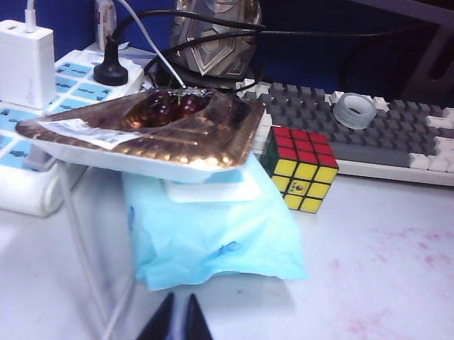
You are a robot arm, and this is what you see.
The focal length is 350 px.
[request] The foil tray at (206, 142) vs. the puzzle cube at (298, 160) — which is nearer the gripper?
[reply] the foil tray
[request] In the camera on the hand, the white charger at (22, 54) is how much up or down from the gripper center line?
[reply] up by 10 mm
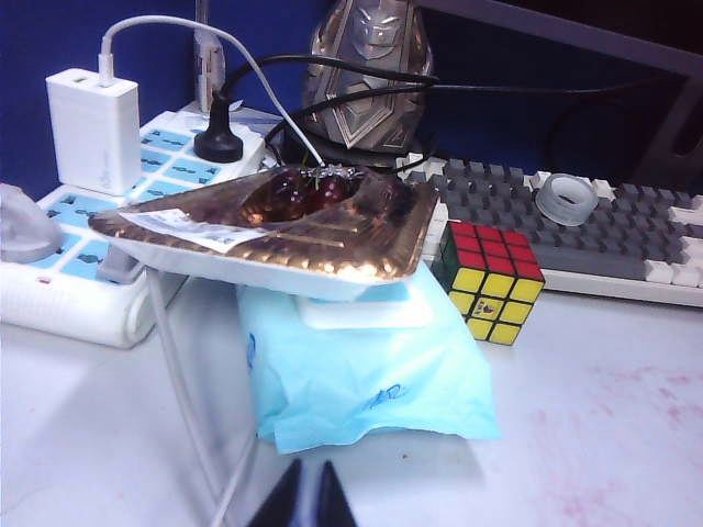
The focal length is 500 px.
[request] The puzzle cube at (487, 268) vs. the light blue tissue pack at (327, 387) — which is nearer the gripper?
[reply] the light blue tissue pack
